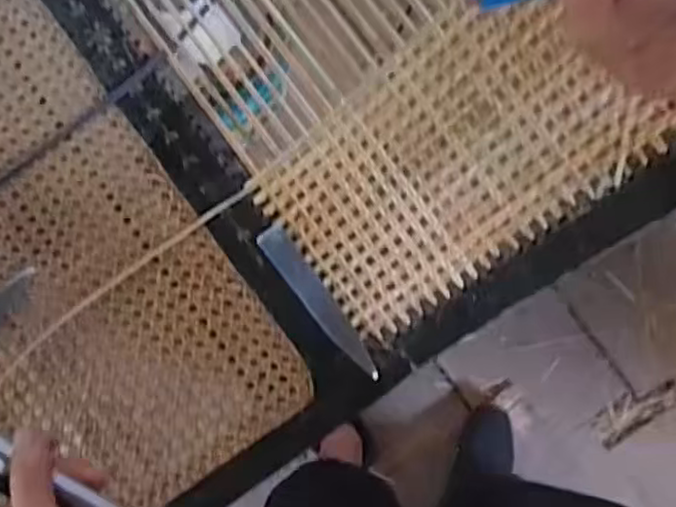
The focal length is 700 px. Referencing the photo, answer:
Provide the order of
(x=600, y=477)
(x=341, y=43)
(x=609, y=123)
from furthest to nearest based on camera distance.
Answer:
(x=600, y=477), (x=341, y=43), (x=609, y=123)

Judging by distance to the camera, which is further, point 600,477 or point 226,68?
point 600,477

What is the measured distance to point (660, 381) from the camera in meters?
1.347

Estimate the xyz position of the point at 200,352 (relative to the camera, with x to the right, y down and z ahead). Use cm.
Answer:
(-11.1, 8.0, 54.9)

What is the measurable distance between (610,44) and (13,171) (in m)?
0.439

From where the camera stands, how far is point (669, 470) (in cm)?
132.6

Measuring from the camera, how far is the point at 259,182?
0.570m

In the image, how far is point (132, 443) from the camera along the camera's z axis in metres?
0.533

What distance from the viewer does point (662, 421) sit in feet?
4.395

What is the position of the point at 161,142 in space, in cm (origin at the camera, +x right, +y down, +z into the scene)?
(-14.7, -9.1, 57.3)

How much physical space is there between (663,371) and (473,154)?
99.2 centimetres

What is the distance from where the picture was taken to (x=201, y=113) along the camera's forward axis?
577 millimetres

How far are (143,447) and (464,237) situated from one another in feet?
0.979

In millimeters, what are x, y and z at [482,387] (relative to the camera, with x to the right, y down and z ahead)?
(259, 248, 1313)

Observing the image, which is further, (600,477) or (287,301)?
(600,477)

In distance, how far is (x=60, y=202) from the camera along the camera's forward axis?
0.557 metres

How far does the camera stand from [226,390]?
0.548 metres

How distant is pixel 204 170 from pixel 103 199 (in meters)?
0.086

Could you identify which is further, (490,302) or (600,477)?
(600,477)

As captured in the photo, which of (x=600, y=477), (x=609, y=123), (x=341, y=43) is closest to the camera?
(x=609, y=123)

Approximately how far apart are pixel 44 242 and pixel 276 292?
7.64 inches

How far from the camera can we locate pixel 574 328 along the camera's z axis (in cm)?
133.8

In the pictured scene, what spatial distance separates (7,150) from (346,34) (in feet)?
0.949
